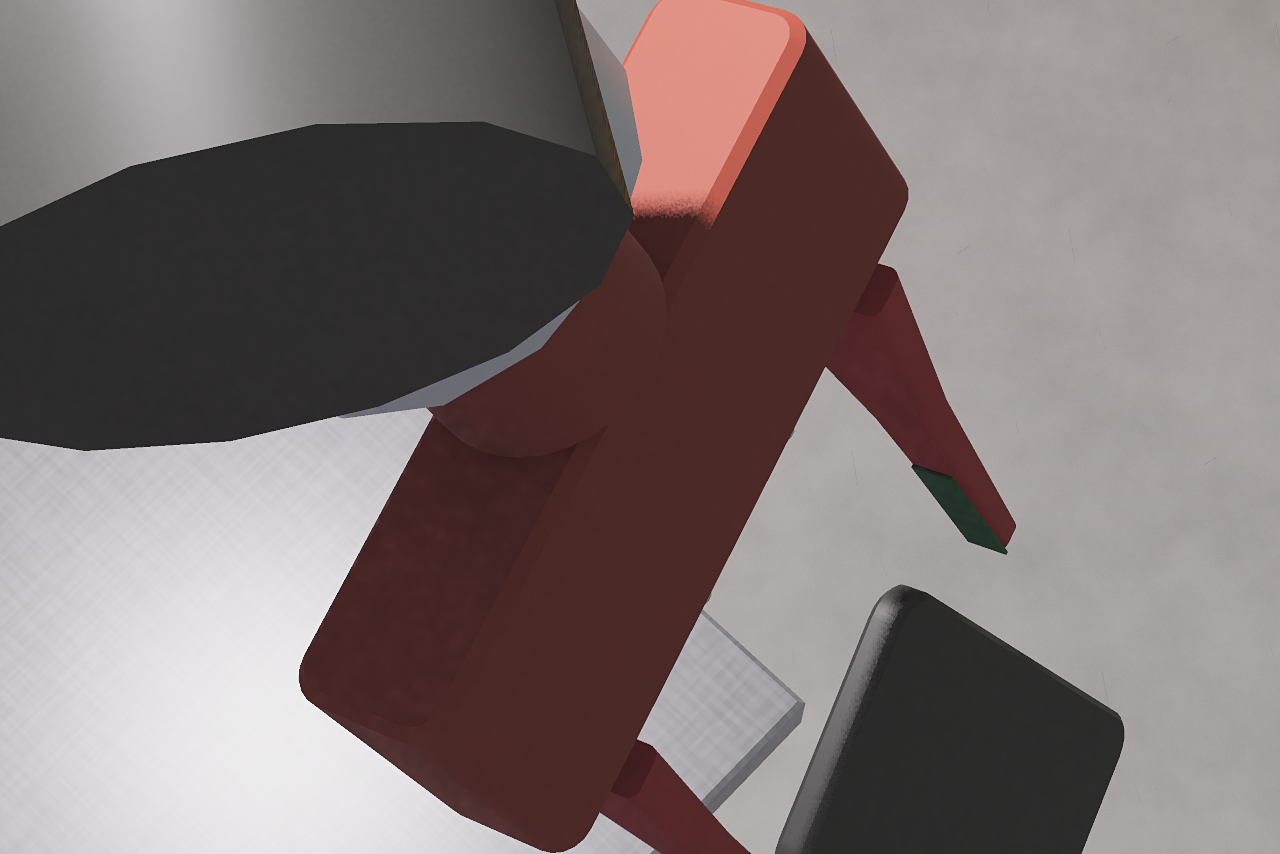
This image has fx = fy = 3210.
camera to point (141,463) longer than camera to point (651,650)?
(1) No
(2) Yes
Answer: 2
Which is farther out, point (790,449) or point (391,478)?
(1) point (391,478)
(2) point (790,449)
Answer: 2
As seen in the photo, which lies farther from the camera: point (568,302) or point (925,709)?
(1) point (925,709)
(2) point (568,302)
Answer: 1
What is the distance between point (816,183) and point (568,302), measured point to point?
(1) 124 millimeters
(2) 187 millimeters
Answer: 1
